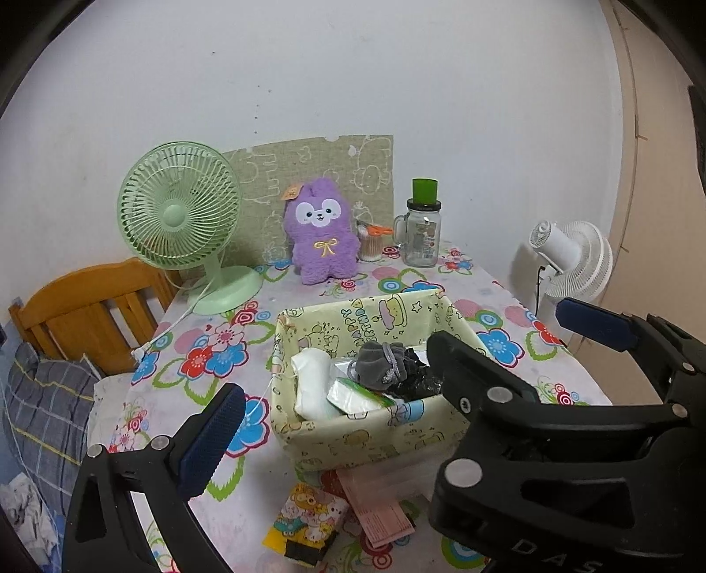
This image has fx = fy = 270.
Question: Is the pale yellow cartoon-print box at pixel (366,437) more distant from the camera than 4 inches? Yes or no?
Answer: yes

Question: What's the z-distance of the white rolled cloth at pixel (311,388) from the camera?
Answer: 9.6 inches

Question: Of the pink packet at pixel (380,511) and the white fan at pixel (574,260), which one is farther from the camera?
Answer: the white fan

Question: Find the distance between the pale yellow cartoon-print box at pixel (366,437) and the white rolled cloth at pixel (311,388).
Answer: 3.0 inches

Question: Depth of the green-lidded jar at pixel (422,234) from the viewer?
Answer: 20.9 inches

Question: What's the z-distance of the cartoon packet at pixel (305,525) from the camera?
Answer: 6.8 inches

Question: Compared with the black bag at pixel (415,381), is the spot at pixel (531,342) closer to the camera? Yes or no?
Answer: no

